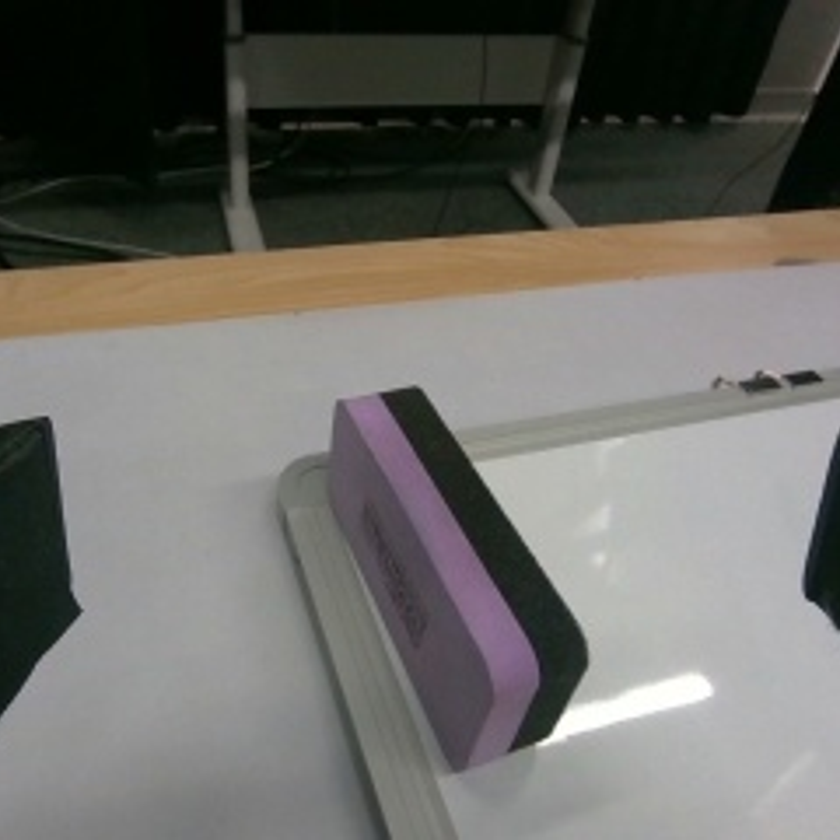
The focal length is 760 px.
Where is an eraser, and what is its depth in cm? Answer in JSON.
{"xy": [474, 614], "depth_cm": 18.5}
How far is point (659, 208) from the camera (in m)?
2.002
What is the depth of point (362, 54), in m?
1.694
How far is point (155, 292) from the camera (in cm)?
42.3
